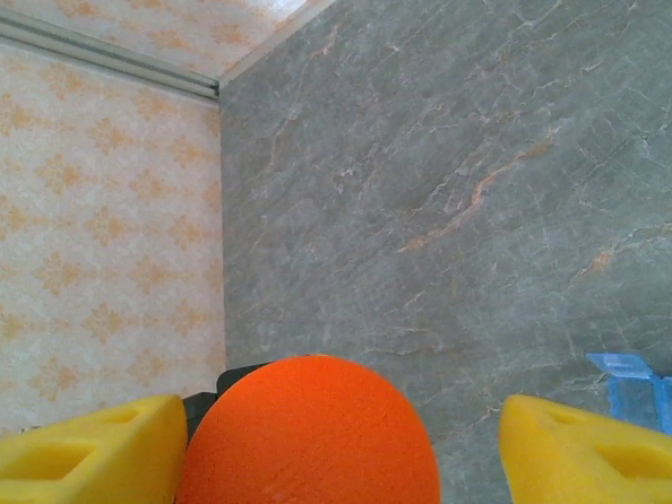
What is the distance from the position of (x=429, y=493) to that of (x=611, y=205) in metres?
0.297

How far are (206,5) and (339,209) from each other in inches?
13.75

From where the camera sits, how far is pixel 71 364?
0.616 metres

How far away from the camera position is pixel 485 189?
379mm

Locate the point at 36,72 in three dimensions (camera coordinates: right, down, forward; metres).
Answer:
(-0.426, -0.255, 0.628)

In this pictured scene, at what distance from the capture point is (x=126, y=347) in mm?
666

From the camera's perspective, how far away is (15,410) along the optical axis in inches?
22.38

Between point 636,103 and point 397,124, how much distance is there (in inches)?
8.41

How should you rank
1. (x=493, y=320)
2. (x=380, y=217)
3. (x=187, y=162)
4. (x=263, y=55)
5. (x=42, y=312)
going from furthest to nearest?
(x=187, y=162)
(x=263, y=55)
(x=42, y=312)
(x=380, y=217)
(x=493, y=320)

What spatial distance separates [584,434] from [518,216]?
1.017ft

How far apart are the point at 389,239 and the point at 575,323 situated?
193mm

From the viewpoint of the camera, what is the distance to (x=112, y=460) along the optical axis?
66 millimetres

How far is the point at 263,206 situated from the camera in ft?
2.070

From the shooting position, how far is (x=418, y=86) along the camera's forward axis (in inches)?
17.22

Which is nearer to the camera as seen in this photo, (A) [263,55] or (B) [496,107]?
(B) [496,107]

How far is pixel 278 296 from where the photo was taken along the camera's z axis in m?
0.594

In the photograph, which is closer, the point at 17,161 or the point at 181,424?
the point at 181,424

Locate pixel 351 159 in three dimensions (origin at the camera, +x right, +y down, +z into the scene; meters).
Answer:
(0.017, -0.105, 0.502)

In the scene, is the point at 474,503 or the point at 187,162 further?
the point at 187,162

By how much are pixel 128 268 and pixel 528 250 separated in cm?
57.9

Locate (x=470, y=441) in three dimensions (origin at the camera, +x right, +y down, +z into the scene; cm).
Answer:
(11.6, 16.4, 38.0)

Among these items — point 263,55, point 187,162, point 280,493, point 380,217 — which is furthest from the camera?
point 187,162

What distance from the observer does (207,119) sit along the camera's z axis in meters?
0.804
